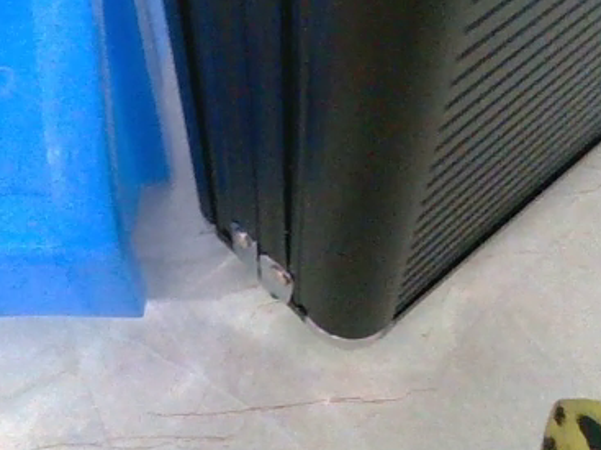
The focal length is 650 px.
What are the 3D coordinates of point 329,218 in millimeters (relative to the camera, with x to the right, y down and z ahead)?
(5, -1, 125)

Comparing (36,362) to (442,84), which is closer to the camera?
(442,84)

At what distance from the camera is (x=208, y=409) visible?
0.167 meters

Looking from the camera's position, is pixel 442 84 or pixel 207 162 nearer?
pixel 442 84

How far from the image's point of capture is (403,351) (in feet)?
0.584

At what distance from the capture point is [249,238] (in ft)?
0.527

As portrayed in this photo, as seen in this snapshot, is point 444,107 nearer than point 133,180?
Yes

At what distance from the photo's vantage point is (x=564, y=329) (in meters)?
0.183

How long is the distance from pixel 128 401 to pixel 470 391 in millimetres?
88

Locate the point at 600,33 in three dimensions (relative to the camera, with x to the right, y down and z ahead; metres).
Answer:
(0.063, -0.041, 0.142)

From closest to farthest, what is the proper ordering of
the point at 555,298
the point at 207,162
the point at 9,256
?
the point at 9,256 → the point at 207,162 → the point at 555,298

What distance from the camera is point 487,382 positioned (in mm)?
174

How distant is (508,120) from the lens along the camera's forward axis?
133 mm

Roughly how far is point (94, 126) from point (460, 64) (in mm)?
69

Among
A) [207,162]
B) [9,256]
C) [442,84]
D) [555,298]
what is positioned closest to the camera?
[442,84]

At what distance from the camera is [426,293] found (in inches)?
6.90

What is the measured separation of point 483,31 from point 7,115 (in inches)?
7.27

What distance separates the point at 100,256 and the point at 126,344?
50mm

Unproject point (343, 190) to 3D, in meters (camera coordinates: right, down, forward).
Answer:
(0.007, -0.006, 0.117)

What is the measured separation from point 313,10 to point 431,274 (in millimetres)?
90

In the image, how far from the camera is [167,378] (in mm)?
171

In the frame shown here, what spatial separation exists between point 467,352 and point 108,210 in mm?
103

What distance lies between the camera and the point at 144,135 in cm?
19.5
